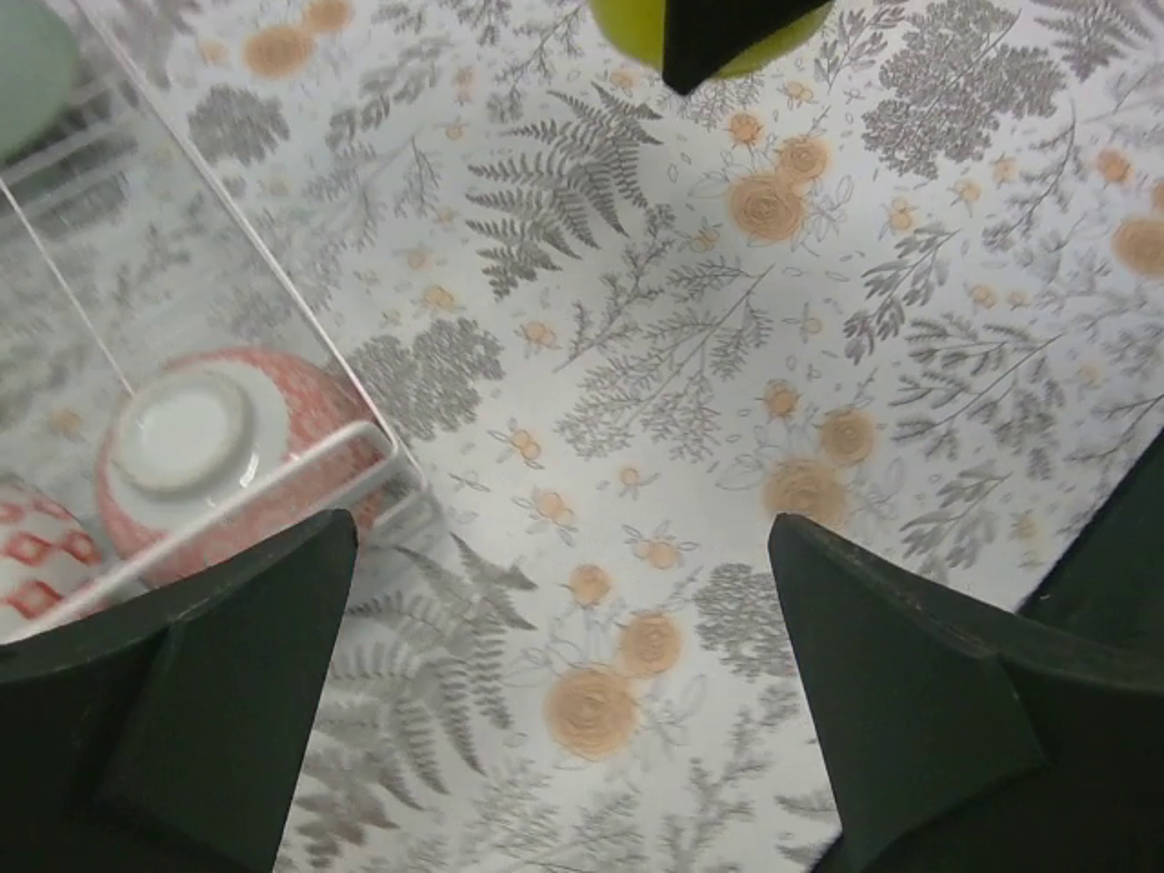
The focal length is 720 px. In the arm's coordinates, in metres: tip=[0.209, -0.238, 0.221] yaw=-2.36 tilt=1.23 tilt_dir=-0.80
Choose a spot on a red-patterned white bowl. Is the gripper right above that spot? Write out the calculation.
Red-patterned white bowl: pixel (224, 417)
Spot straight below the gripper: (551, 625)
Gap right in the image ≈ -0.120 m
Gap up in the image ≈ 0.061 m
Image right, in the arm's axes = (cos(yaw), sin(yaw)) = (cos(-2.36), sin(-2.36)) = (-0.710, -0.704)
Image up, in the arm's axes = (-sin(yaw), cos(yaw)) = (0.704, -0.710)
Move = gap right * image right + gap up * image up = -0.120 * (-0.710, -0.704) + 0.061 * (0.704, -0.710) = (0.128, 0.041) m
Goal = tip + move = (0.209, -0.238) + (0.128, 0.041) = (0.337, -0.197) m
Distance to move = sqrt(0.128^2 + 0.041^2) = 0.134 m
Lined up (within 0.02 m)? 0.134 >= 0.02, so no
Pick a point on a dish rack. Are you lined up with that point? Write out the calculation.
Dish rack: pixel (135, 268)
Spot straight below the gripper: (551, 625)
Gap right in the image ≈ -0.232 m
Gap up in the image ≈ 0.189 m
Image right, in the arm's axes = (cos(yaw), sin(yaw)) = (cos(-2.36), sin(-2.36)) = (-0.710, -0.704)
Image up, in the arm's axes = (-sin(yaw), cos(yaw)) = (0.704, -0.710)
Move = gap right * image right + gap up * image up = -0.232 * (-0.710, -0.704) + 0.189 * (0.704, -0.710) = (0.298, 0.029) m
Goal = tip + move = (0.209, -0.238) + (0.298, 0.029) = (0.507, -0.209) m
Distance to move = sqrt(0.298^2 + 0.029^2) = 0.299 m
Lined up (within 0.02 m)? 0.299 >= 0.02, so no
